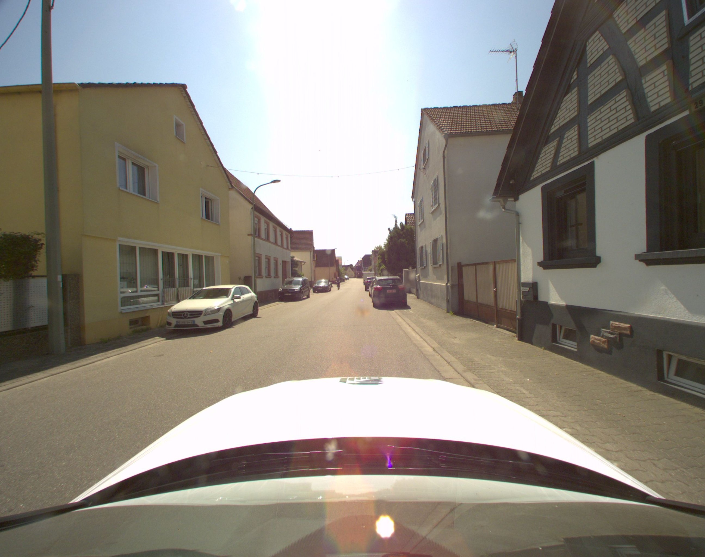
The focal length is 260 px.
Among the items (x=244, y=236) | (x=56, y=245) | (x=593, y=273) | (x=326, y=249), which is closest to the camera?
(x=593, y=273)

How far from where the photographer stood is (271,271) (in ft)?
71.0

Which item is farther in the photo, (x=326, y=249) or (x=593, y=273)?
(x=326, y=249)

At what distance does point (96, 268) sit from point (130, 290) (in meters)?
1.65

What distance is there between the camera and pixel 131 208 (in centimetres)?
835

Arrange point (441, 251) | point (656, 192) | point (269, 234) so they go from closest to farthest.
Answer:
1. point (656, 192)
2. point (441, 251)
3. point (269, 234)

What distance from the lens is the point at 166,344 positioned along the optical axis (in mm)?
6744

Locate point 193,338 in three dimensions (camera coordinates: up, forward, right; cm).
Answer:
(-169, 735, -457)

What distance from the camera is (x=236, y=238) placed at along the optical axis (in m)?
17.9

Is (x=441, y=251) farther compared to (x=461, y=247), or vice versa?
(x=441, y=251)

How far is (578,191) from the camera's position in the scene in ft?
14.8

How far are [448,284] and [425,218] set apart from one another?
17.2ft

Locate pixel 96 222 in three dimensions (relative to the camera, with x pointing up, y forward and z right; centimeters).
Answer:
(147, 724, -717)

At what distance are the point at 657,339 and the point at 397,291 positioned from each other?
10.4 metres

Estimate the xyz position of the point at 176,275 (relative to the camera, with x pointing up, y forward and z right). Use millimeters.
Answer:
(53, 10679, -7320)

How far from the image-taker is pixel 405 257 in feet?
84.5

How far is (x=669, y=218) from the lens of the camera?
10.2 ft

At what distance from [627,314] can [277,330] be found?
7410 mm

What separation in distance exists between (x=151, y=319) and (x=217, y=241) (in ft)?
17.3

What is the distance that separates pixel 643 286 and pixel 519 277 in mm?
2493

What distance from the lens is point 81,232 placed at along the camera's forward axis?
6925mm

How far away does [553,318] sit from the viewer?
193 inches

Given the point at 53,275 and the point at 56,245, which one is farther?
the point at 53,275
